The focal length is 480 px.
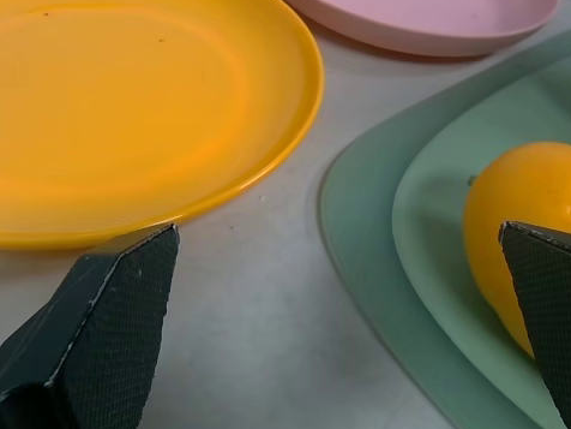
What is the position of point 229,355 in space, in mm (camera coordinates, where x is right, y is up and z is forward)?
(-16, -41, 140)

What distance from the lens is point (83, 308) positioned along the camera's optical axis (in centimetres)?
6.6

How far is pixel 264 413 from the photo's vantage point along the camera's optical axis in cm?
13.1

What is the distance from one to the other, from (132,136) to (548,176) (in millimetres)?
150

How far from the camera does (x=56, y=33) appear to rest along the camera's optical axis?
22.5cm

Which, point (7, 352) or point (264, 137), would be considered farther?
point (264, 137)

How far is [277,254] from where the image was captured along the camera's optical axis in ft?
0.535

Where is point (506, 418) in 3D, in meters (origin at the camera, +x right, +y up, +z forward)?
(0.062, -0.058, 0.132)

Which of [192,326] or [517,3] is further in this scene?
[517,3]

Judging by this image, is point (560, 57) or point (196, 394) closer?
point (196, 394)

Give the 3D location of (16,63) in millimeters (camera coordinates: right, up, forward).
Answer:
(-119, 67, 208)

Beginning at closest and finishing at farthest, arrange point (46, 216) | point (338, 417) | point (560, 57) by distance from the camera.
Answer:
point (338, 417) < point (46, 216) < point (560, 57)

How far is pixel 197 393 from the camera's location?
0.435ft

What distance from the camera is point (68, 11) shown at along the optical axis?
0.236 meters

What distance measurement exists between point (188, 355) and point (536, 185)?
0.111m

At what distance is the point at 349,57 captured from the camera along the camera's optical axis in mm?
247

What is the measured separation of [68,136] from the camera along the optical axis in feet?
0.610

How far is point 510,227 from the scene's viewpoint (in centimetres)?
9.8

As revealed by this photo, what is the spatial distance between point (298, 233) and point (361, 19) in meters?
0.132

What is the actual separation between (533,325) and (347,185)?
0.102 m

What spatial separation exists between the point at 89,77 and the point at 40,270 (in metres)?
0.101

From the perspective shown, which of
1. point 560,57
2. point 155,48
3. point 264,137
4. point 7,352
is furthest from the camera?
point 560,57

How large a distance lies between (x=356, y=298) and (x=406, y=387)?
0.031 metres
